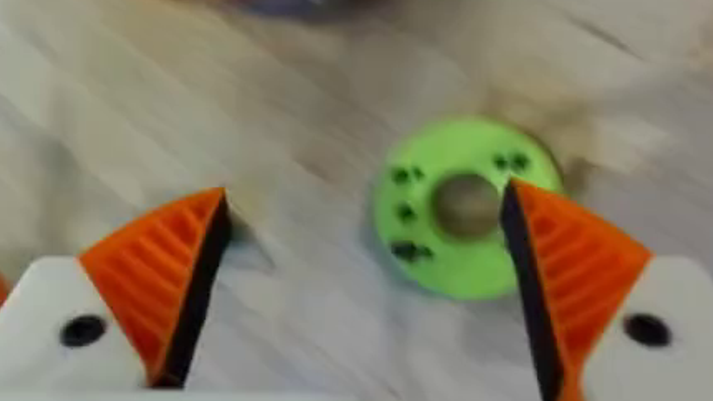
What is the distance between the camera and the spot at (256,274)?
35.7 centimeters.
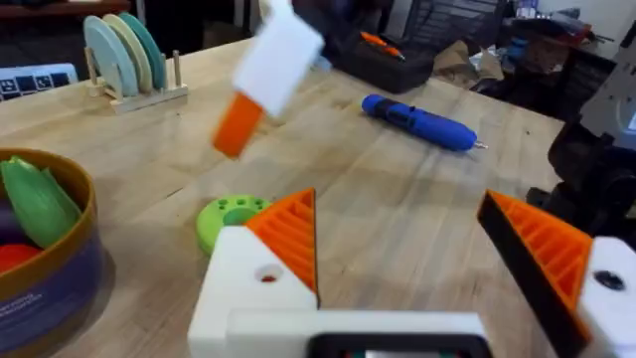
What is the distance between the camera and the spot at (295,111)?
63.7 centimeters.
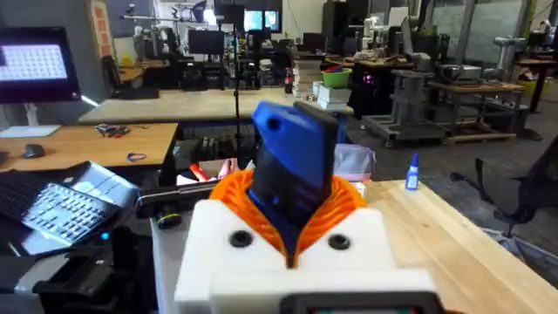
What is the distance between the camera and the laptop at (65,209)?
75.2 centimeters.
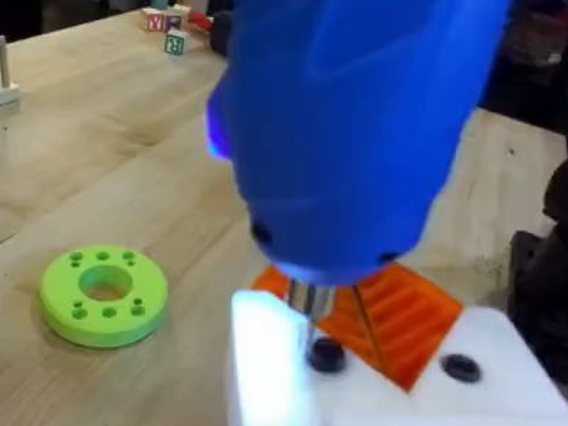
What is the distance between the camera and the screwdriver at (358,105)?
10.0 centimeters.
